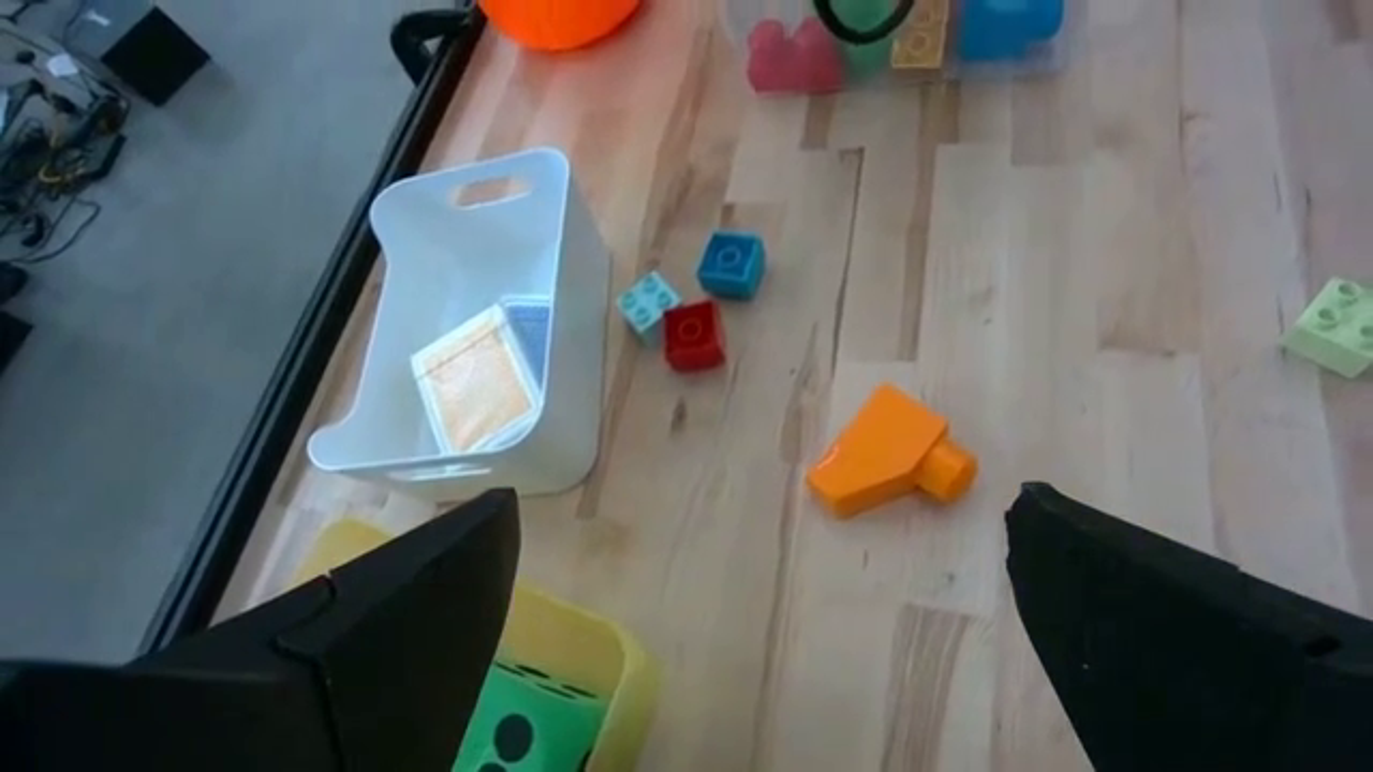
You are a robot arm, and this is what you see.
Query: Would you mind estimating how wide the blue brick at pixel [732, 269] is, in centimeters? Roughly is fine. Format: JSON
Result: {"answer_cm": 4}
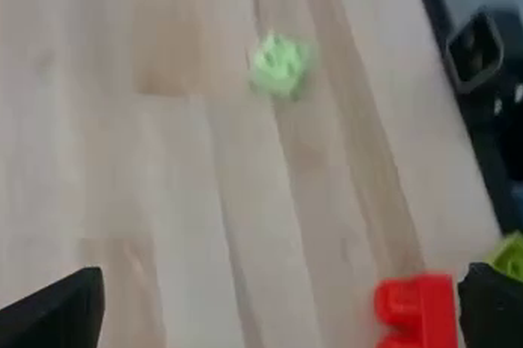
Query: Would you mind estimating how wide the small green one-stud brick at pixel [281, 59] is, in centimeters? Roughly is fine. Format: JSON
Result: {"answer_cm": 3}
